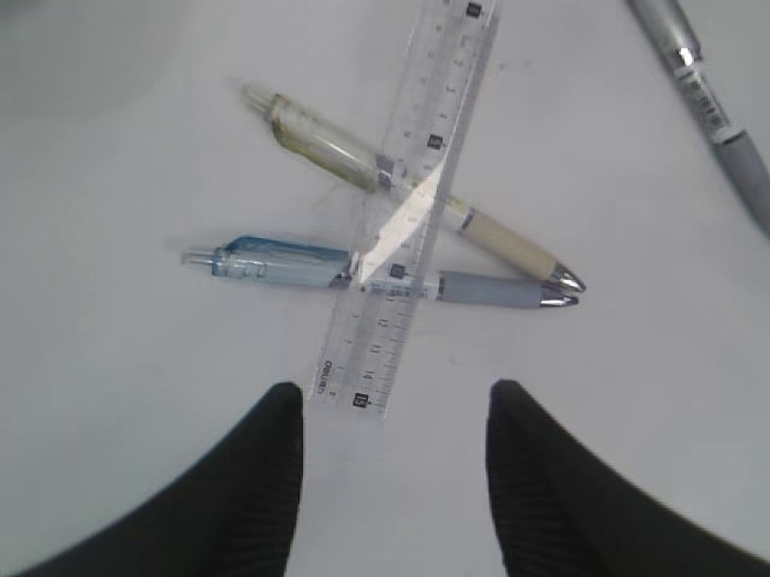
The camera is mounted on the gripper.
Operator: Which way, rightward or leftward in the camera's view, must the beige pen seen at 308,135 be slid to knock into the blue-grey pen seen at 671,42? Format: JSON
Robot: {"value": "rightward"}
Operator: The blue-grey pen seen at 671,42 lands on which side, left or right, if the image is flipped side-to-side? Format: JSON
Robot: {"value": "left"}
